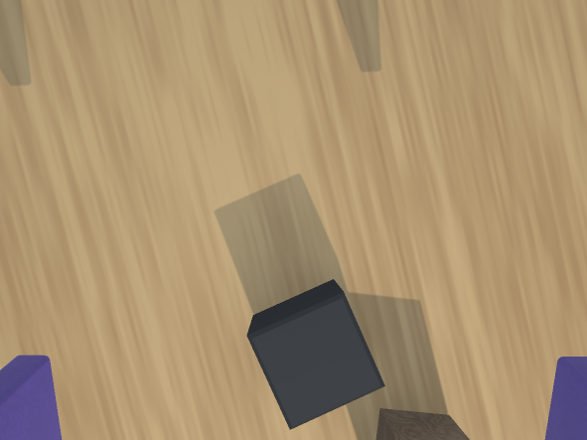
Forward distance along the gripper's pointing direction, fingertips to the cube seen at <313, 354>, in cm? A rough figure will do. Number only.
5
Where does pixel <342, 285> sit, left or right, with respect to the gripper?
right
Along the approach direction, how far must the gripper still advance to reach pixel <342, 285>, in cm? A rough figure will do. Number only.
8
